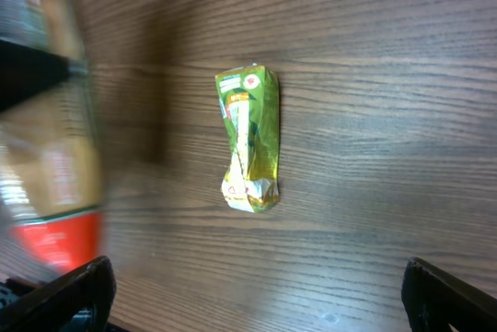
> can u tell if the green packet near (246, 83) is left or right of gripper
left
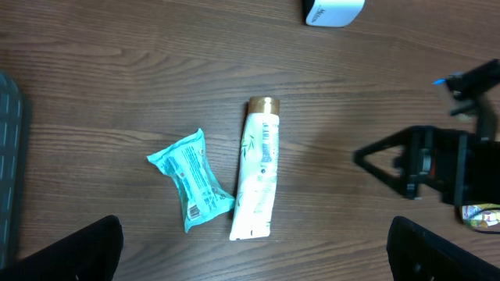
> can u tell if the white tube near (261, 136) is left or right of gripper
right
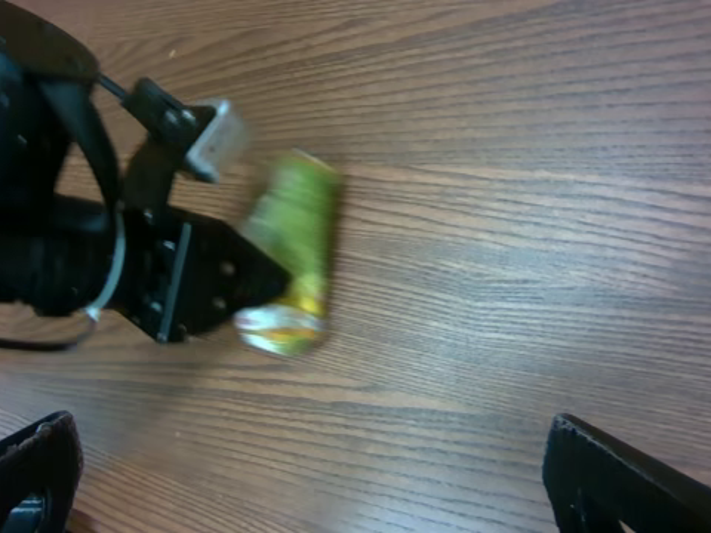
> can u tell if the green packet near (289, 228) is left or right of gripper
left
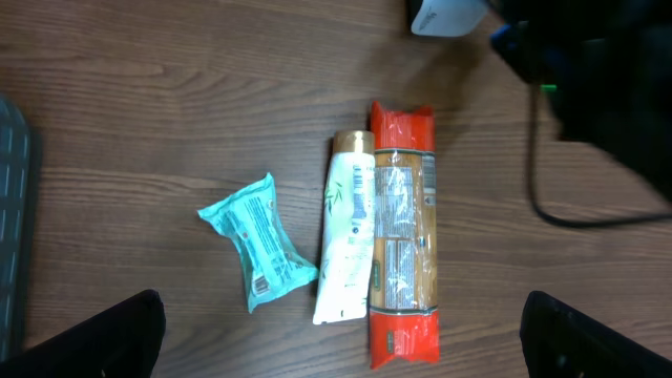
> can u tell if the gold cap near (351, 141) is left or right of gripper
right
